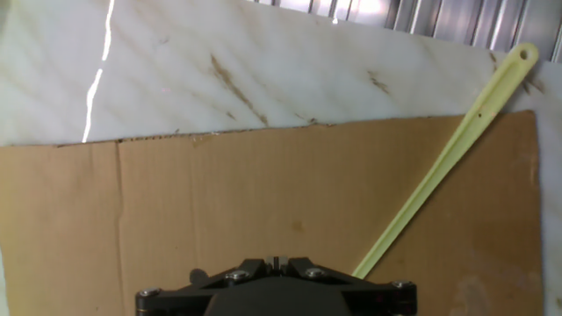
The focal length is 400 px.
Estimate the camera's range to the handle at pixel (x=439, y=166). [centimeters]
39.5
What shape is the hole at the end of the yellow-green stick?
Round
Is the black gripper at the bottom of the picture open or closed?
The gripper looks closed, with its tips close together in the middle.
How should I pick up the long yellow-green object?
Grip it across its narrow shaft
depth of the spot at (x=149, y=154)
[centimeters]
42.8
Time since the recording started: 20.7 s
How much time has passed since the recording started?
20.7 seconds have passed since the recording started.
